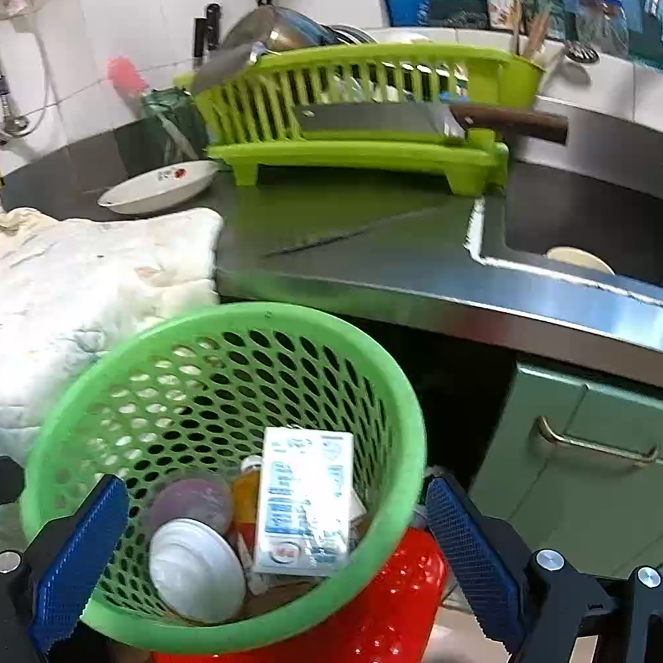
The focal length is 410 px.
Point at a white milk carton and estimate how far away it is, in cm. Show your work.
Position in the image: (305, 500)
Endpoints: (258, 499), (351, 506)
Size in the image = sqrt((351 - 258)^2 + (506 - 499)^2) = 93 px
Physical size ≈ 6.5 cm
Depth = focal length * physical size / size in the image = 410 * 6.5 / 93 = 28.7 cm
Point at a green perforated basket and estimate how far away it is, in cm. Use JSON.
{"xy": [60, 421], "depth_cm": 28.0}
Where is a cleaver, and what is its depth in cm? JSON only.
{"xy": [381, 120], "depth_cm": 36.1}
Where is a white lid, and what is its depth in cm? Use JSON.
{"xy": [197, 569], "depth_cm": 27.7}
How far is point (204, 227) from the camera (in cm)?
35.4
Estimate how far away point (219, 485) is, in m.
0.372
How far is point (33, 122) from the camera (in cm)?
60.4
